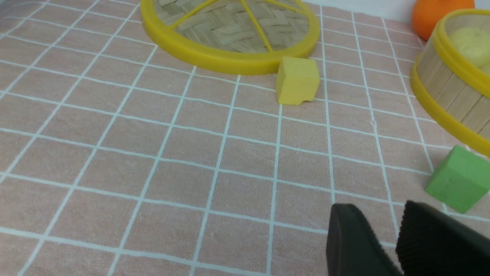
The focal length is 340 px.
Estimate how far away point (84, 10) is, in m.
0.402
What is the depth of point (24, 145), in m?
0.260
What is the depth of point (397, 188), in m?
0.296
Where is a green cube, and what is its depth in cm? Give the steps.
Location: (459, 178)
Endpoints: (447, 205), (477, 154)
Size in pixels = sqrt((477 - 447)^2 + (205 - 154)^2) = 59 px
Physical size ≈ 4.8 cm
Depth = focal length * physical size / size in pixels = 340 * 4.8 / 59 = 27.7 cm
